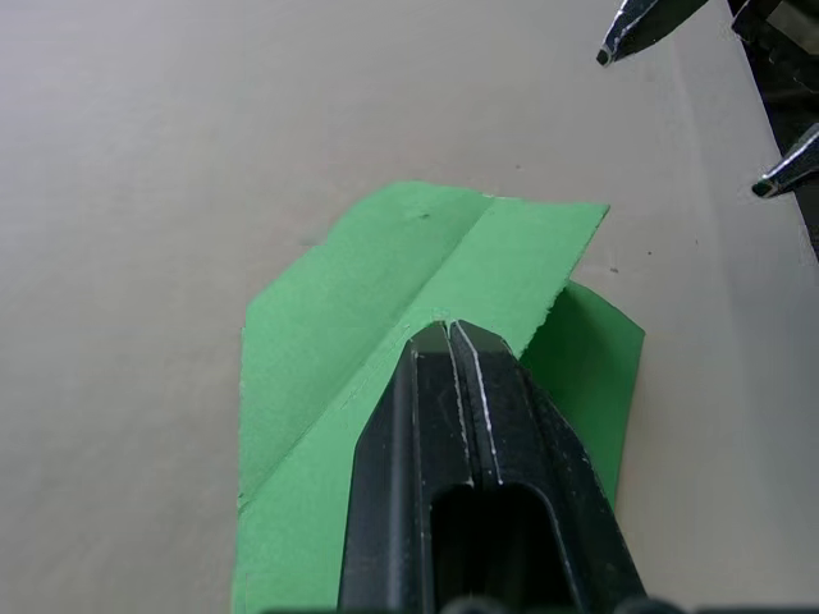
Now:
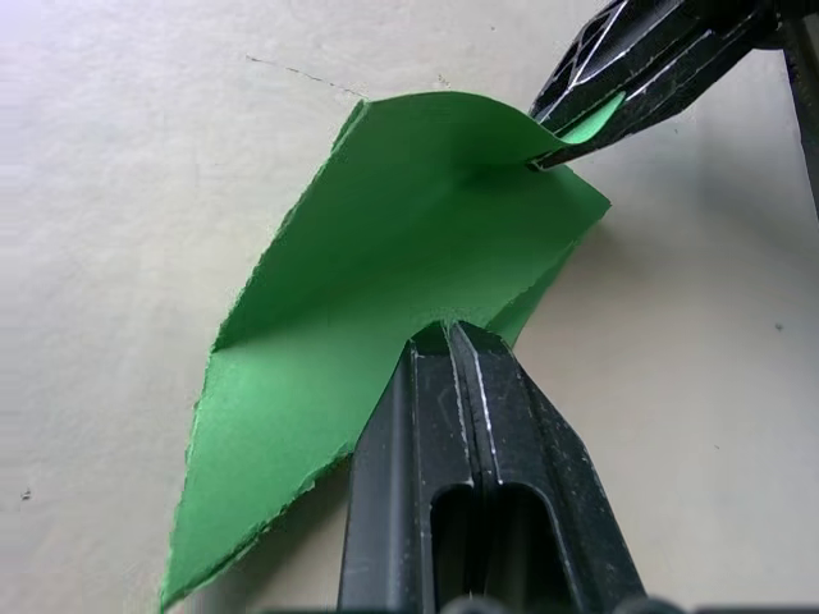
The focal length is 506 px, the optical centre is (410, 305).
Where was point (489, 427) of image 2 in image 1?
on the gripper
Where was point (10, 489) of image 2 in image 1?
out of view
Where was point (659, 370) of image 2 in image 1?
[725, 525]
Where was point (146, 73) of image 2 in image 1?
[217, 278]
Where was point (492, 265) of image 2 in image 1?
hidden
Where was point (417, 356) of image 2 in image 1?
on the gripper
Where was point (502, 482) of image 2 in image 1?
on the gripper
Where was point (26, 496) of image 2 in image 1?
out of view
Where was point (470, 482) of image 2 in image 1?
on the gripper
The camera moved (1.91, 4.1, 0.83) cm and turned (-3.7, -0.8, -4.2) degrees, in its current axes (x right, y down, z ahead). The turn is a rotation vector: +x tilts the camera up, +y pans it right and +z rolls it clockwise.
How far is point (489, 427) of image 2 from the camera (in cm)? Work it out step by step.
In image 1: it moves with the camera, so can't triangulate
Depth by eye ≈ 6.3 cm
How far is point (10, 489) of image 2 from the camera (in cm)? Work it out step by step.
In image 1: out of view, so can't triangulate
Depth by eye ≈ 8.1 cm
